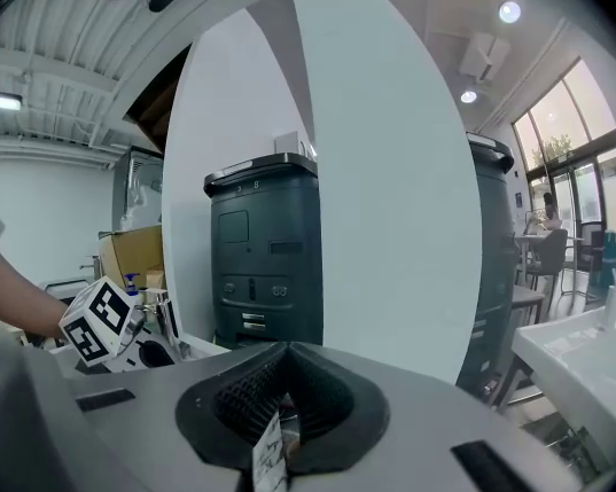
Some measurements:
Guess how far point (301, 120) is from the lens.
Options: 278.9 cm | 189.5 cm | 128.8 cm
278.9 cm
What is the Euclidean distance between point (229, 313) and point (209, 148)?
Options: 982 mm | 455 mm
982 mm
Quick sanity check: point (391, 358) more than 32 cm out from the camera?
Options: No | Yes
No
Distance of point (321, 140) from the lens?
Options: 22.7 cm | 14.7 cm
22.7 cm
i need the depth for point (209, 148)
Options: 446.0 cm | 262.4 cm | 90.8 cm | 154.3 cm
90.8 cm
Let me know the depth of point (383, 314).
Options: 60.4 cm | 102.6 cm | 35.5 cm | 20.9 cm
20.9 cm
